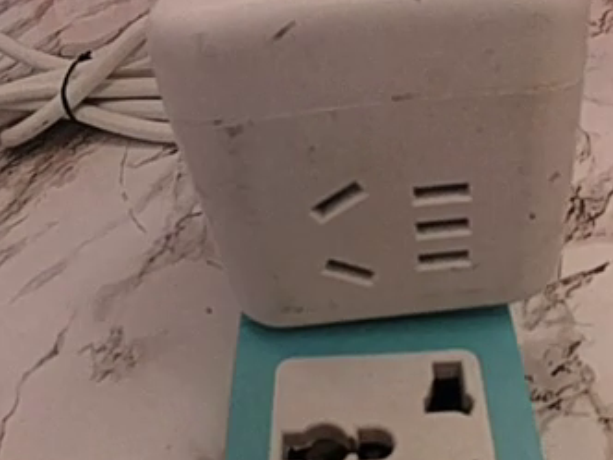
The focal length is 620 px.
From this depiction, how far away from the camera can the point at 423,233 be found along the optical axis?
0.091 meters

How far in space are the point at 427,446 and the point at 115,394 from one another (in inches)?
3.23

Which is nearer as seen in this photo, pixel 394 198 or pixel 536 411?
pixel 394 198

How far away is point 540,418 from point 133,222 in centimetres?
12.8

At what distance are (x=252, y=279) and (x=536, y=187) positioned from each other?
0.045m

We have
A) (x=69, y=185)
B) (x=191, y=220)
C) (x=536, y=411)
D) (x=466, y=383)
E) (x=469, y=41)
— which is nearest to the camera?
(x=469, y=41)

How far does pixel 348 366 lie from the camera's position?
98 mm

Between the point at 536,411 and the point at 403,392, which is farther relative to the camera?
the point at 536,411

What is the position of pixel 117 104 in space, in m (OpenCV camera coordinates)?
(-0.072, -0.048, 0.228)

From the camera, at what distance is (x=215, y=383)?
138mm

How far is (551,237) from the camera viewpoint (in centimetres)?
9.2

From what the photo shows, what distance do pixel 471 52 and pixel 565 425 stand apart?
3.33 inches

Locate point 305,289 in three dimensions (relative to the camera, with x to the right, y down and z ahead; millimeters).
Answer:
(0, 9, 98)

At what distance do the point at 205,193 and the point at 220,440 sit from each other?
0.061m

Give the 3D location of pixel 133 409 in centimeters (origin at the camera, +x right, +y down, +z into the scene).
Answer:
(-4.0, 3.9, 13.5)

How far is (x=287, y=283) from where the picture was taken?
0.097 m

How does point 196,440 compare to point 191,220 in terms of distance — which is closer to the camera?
point 196,440

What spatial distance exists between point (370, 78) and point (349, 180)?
0.015 metres

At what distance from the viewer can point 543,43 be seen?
7.2cm

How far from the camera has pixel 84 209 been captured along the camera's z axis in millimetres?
195

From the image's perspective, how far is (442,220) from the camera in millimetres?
90

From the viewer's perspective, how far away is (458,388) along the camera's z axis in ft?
0.313

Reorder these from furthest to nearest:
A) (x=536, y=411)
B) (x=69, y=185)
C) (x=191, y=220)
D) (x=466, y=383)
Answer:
(x=69, y=185) → (x=191, y=220) → (x=536, y=411) → (x=466, y=383)
